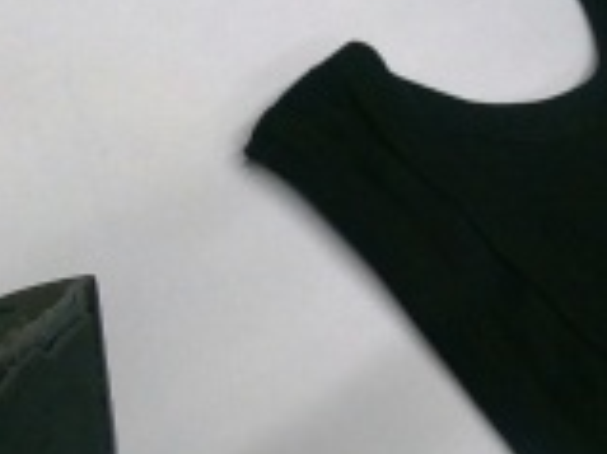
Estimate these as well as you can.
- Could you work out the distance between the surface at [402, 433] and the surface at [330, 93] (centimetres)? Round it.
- 11cm
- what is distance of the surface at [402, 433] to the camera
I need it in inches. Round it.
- 8in
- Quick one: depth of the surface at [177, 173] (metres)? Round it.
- 0.23m
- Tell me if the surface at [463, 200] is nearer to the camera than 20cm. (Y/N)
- N
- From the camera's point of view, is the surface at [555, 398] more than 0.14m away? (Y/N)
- Y
